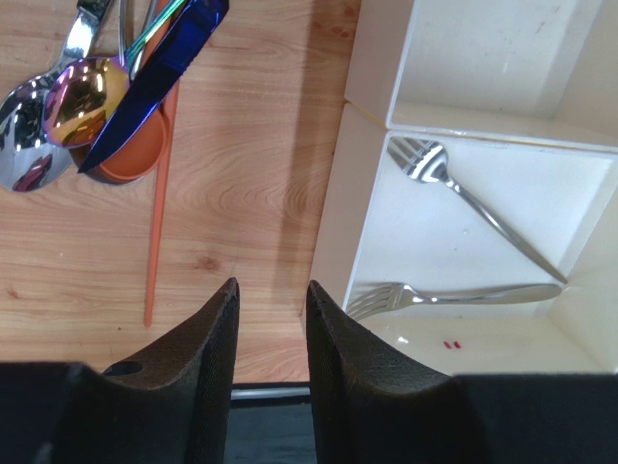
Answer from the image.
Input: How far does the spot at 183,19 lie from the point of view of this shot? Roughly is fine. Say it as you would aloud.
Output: Twenty centimetres
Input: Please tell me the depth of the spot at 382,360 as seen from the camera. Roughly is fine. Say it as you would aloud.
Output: Eight centimetres
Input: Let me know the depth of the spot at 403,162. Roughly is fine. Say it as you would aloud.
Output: Twenty-seven centimetres
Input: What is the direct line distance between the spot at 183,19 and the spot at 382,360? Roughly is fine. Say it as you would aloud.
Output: Nineteen centimetres
